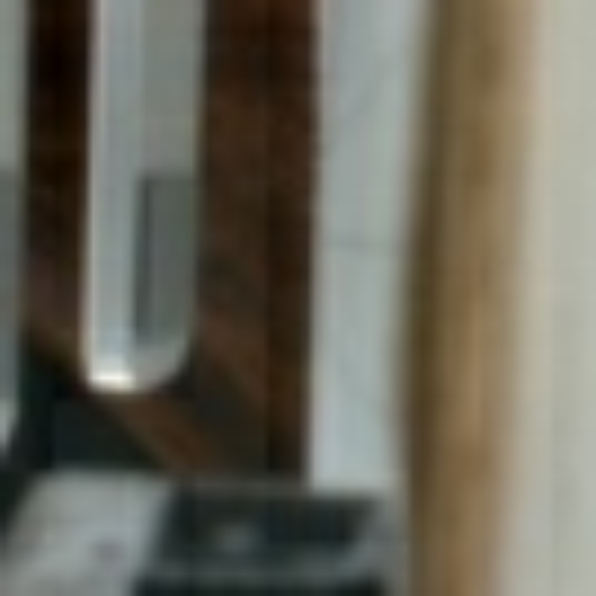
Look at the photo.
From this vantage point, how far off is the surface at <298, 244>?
About 379 mm.

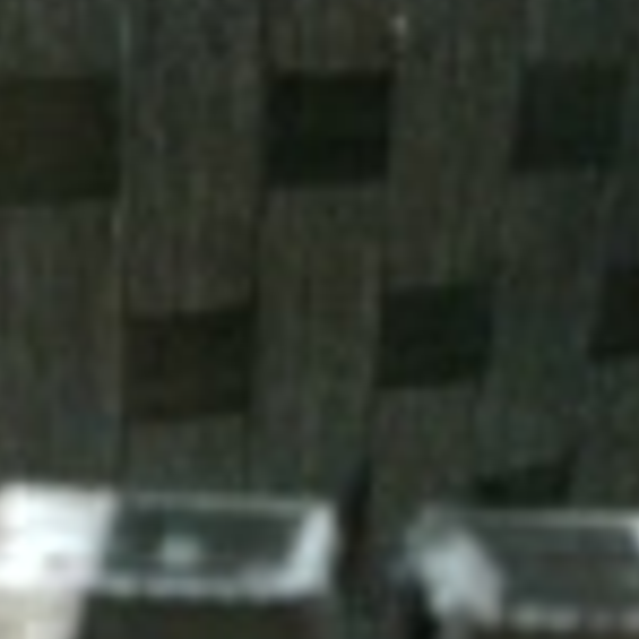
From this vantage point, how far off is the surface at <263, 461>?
About 349 mm.

